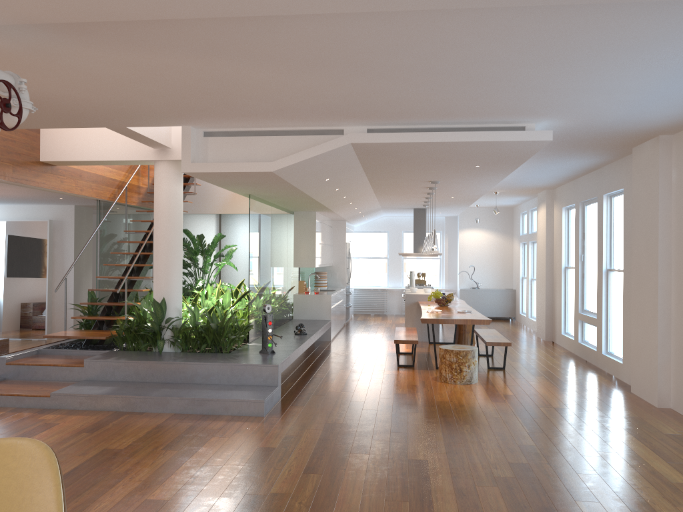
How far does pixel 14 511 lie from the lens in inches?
88.2

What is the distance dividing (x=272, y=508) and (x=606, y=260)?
610 cm

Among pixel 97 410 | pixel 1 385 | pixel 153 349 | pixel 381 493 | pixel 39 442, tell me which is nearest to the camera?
pixel 39 442

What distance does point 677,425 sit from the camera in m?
5.24

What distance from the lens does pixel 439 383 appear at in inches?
272

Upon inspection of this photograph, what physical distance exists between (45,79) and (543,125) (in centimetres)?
417

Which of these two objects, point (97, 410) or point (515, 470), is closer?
point (515, 470)

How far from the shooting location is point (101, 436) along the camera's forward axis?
15.8 feet

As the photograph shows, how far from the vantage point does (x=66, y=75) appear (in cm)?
406

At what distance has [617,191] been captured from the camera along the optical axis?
751cm

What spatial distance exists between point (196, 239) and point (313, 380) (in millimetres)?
4338

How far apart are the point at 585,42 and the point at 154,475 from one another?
3.82 m

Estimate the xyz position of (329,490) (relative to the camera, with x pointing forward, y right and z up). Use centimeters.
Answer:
(373, -8, -148)

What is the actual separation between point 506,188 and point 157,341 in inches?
261

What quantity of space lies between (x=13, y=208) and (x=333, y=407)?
7755 mm

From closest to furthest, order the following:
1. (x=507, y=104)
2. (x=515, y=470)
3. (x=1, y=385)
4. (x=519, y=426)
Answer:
(x=515, y=470)
(x=507, y=104)
(x=519, y=426)
(x=1, y=385)

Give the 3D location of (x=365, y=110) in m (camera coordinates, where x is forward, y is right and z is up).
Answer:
(4.96, 0.20, 1.22)

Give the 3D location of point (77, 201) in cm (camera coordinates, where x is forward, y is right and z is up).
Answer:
(954, -427, 89)

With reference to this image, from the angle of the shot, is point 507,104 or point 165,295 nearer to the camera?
point 507,104

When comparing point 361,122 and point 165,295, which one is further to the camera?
point 165,295

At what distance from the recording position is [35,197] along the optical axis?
894 centimetres

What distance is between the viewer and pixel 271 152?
5.66 m

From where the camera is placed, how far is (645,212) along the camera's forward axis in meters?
6.20
